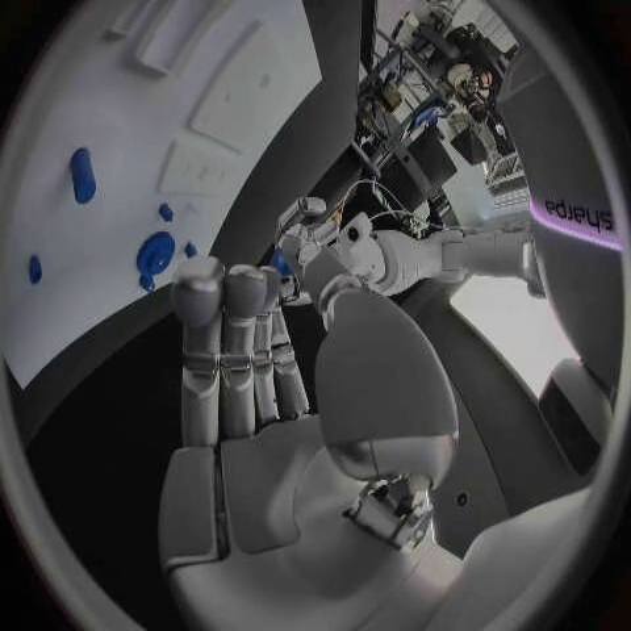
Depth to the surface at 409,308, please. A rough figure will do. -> Around 233 centimetres
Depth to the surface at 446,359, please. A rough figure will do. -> Around 144 centimetres
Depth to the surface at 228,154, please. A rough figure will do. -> Around 18 centimetres
